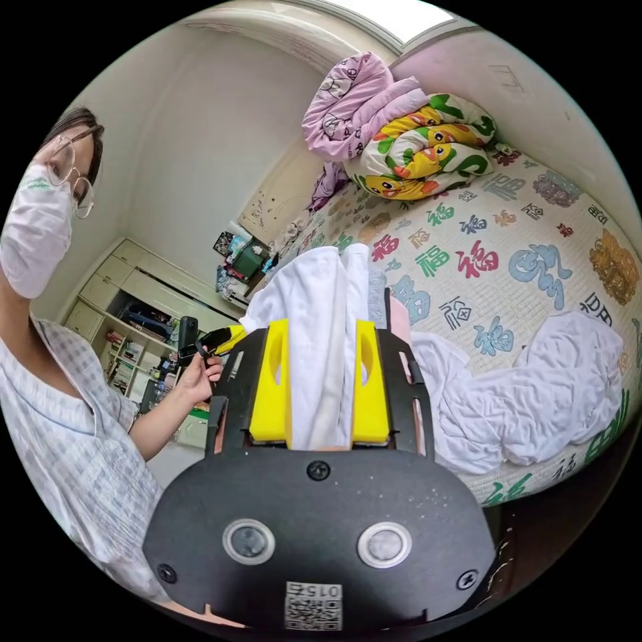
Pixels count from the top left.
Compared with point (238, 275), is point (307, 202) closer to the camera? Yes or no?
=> Yes
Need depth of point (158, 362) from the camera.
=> The depth is 9.5 ft.
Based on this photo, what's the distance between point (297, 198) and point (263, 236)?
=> Around 3.0 ft, point to point.
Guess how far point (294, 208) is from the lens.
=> Around 8.6 ft.
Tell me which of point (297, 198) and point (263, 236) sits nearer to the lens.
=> Should be point (297, 198).
